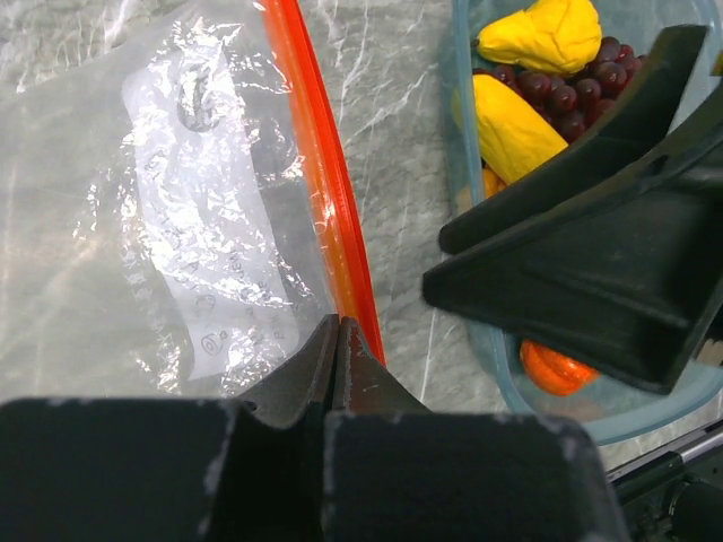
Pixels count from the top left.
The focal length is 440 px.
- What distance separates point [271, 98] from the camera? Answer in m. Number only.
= 0.296
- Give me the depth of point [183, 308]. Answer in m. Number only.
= 0.287
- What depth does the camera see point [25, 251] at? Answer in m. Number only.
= 0.257
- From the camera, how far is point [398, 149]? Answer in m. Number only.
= 0.338
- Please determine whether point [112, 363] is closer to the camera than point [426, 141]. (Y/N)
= Y.
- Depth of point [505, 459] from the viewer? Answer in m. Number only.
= 0.031
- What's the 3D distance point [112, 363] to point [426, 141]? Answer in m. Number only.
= 0.271
